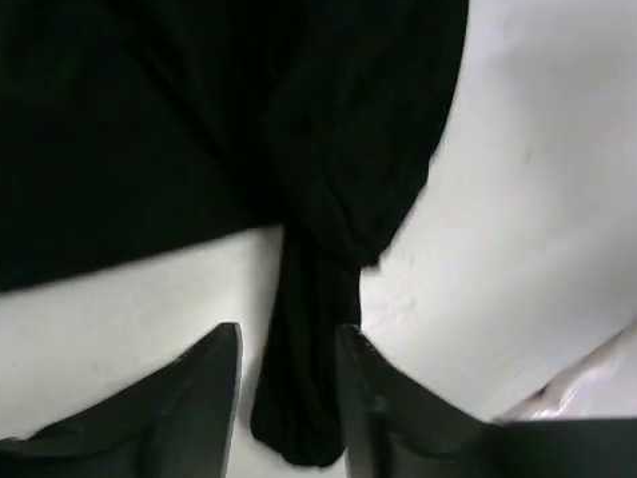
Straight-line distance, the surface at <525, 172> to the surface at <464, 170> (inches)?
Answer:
As the crow flies, the surface at <525, 172> to the surface at <464, 170> is 1.5 inches.
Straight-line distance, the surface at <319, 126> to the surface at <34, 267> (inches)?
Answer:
As the crow flies, the surface at <319, 126> to the surface at <34, 267> is 4.3 inches.
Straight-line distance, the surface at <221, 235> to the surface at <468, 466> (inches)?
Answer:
As the crow flies, the surface at <221, 235> to the surface at <468, 466> is 6.6 inches.
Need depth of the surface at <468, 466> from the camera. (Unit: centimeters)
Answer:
The camera is separated from the surface at <468, 466> by 4.2 centimeters.
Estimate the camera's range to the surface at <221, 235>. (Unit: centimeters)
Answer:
Seen from the camera, the surface at <221, 235> lies at a depth of 20.1 centimeters.
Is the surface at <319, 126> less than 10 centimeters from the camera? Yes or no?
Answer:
No
